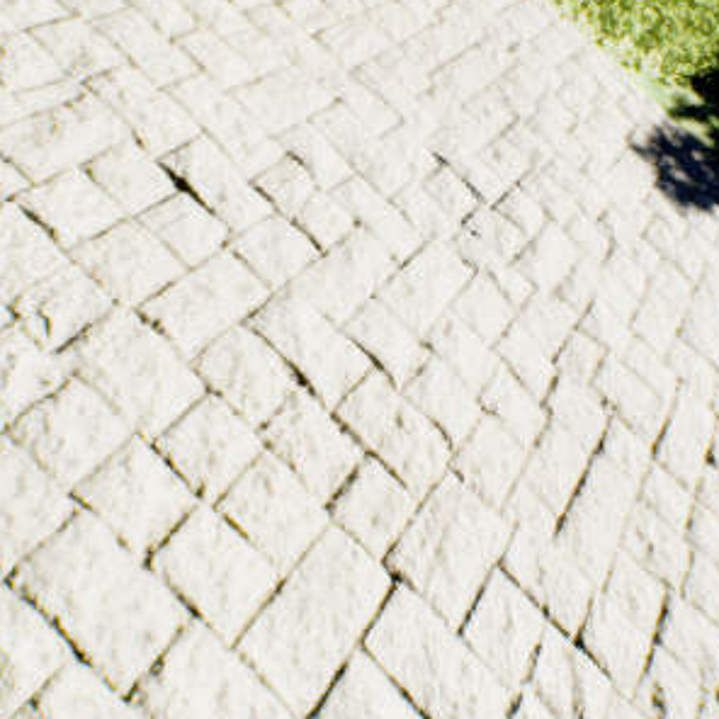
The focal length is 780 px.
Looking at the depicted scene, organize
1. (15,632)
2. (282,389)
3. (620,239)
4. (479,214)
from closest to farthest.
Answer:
1. (15,632)
2. (282,389)
3. (479,214)
4. (620,239)

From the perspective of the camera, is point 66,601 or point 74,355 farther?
point 74,355

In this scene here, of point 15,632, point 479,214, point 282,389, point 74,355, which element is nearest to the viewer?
point 15,632

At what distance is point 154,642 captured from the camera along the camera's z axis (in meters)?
3.46

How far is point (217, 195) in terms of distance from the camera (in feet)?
15.1

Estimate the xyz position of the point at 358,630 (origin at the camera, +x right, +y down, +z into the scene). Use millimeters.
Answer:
(26, 1191, 3831)

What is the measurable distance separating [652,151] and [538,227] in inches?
91.3

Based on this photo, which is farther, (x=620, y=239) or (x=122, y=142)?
(x=620, y=239)

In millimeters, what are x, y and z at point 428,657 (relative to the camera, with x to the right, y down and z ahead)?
(354, 1351, 3918)

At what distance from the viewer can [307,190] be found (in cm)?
493

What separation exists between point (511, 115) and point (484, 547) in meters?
3.78

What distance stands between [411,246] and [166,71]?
6.28ft

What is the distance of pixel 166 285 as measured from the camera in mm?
4193

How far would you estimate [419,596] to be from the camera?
4.03 meters

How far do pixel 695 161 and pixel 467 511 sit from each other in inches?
204

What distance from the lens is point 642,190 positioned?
6783 mm

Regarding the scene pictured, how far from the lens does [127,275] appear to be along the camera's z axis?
412 cm

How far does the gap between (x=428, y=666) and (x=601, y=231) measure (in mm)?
3723

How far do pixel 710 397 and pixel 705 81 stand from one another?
4.86m

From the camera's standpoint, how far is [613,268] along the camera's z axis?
19.7 feet

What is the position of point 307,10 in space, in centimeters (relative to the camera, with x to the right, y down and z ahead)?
(-41, -272, 580)

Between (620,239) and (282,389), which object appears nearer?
(282,389)

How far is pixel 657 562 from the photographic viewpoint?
15.7 ft
